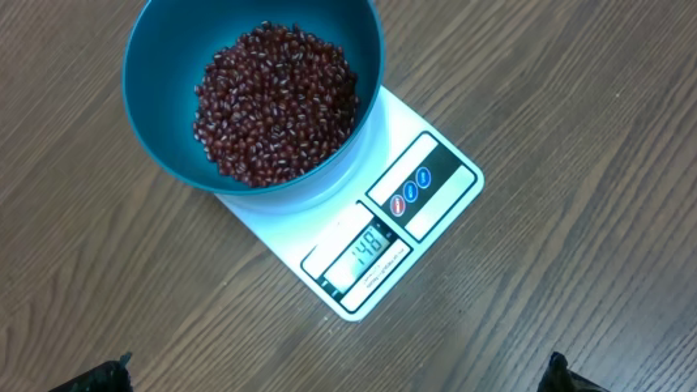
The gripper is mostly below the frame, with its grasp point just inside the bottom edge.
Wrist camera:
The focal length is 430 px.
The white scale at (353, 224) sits 32.1 centimeters from the camera.
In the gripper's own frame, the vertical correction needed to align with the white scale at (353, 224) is 6.1 centimeters down.
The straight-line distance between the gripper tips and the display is 22.8 centimeters.
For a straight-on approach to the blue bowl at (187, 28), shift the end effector 11.1 centimeters left and 7.3 centimeters up.
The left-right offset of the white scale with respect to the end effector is 0.9 centimeters right.
